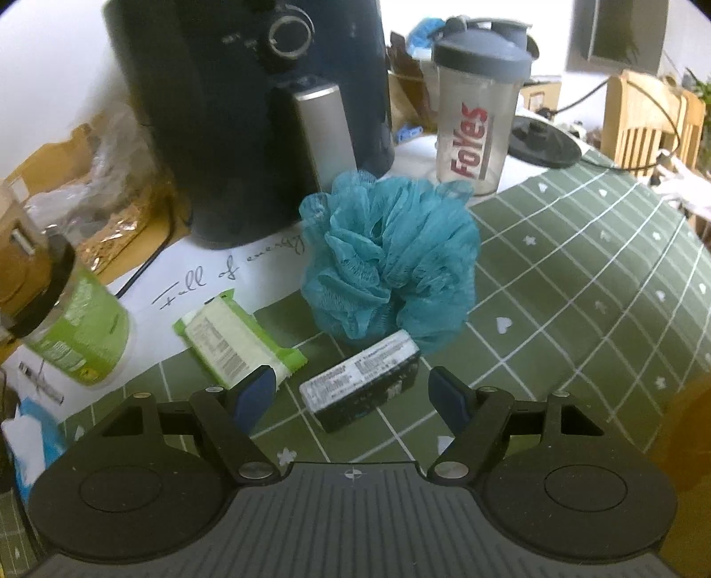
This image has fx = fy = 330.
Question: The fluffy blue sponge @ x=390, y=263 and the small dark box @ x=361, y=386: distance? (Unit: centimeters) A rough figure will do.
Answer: Approx. 7 cm.

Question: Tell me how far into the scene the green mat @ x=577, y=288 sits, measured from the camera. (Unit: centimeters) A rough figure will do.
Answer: Approx. 26 cm.

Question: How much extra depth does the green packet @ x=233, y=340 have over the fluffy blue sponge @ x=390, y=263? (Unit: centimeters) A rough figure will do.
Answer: Approx. 5 cm.

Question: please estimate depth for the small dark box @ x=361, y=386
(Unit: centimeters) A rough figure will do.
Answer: Approx. 18 cm.

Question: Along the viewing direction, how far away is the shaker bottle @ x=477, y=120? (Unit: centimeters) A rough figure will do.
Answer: Approx. 25 cm.

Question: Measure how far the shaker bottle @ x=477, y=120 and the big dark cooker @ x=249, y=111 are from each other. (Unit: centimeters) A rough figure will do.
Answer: Approx. 19 cm.

